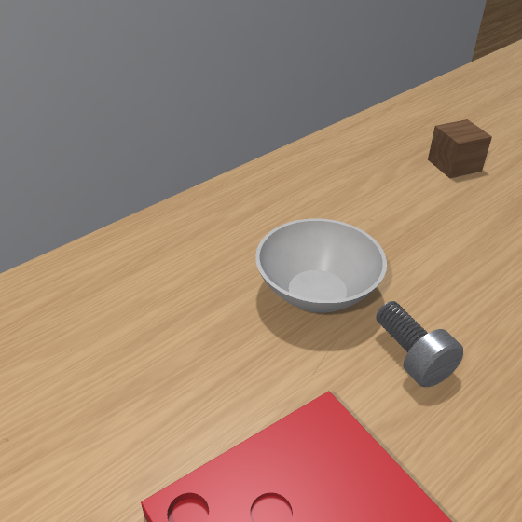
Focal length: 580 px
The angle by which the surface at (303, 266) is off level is 46°.
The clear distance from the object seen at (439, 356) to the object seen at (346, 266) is 12 mm.
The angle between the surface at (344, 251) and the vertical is 37°.
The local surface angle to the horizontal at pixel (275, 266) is 52°.
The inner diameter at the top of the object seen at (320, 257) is 92 mm.
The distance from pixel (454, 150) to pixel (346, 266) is 196 mm.
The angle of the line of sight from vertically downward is 50°.
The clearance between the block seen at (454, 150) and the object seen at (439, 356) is 223 mm.
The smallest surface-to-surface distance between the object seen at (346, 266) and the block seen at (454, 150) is 174 mm.
